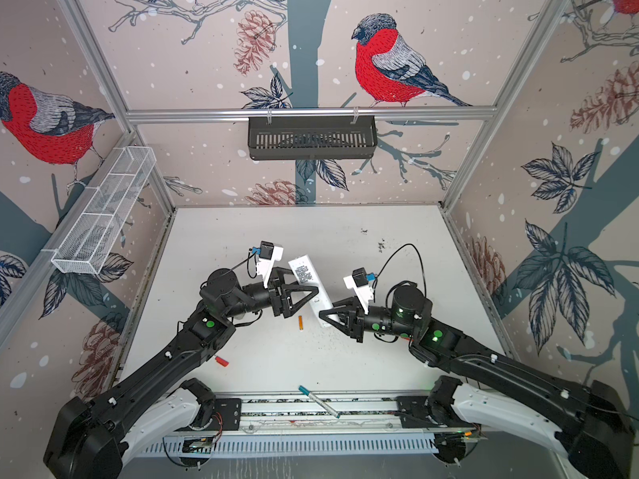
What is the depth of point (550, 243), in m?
0.751
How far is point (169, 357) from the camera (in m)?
0.503
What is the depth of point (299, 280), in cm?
66.5
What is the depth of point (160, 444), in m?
0.713
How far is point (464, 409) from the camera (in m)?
0.604
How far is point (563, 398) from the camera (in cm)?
43.5
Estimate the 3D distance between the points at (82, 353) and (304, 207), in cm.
91.1
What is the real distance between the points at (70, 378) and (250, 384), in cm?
46.0
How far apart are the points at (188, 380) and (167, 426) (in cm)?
11.4
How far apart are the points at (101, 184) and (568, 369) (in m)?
1.318
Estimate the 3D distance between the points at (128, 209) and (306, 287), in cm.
56.3
